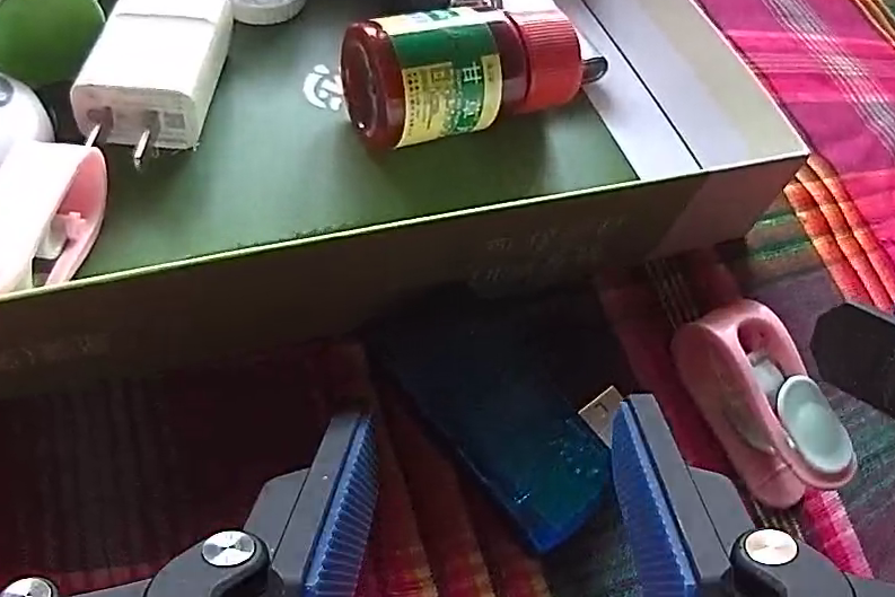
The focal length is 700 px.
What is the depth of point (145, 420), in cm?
11.9
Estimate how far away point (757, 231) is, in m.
0.19
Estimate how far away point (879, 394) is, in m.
0.13
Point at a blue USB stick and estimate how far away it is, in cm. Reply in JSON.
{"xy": [511, 429], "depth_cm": 12.3}
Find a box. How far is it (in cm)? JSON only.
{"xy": [224, 337], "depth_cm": 12.3}
